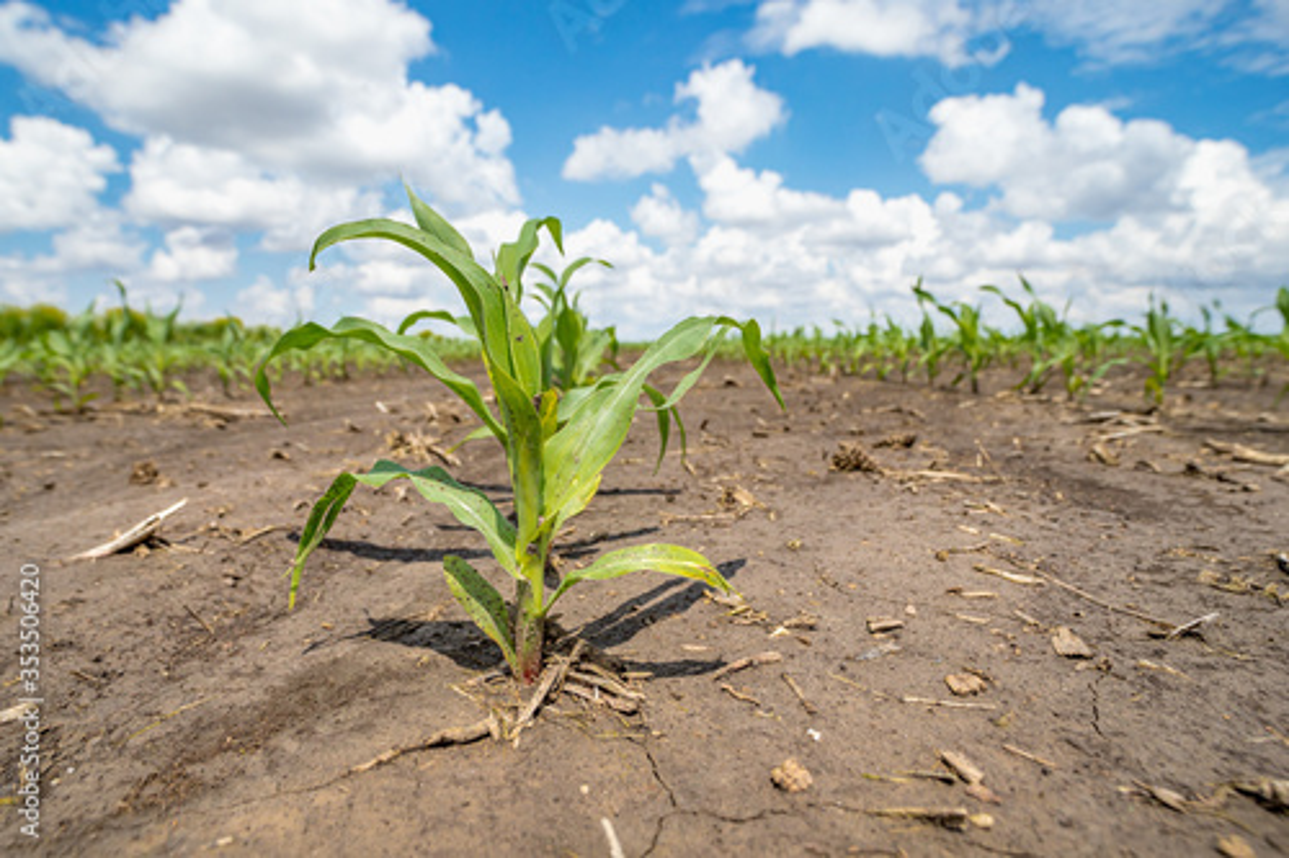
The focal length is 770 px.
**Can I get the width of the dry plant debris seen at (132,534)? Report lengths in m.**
0.012 m

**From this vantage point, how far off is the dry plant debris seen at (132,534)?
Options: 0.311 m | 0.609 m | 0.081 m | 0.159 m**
0.609 m

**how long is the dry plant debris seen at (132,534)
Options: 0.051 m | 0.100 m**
0.100 m

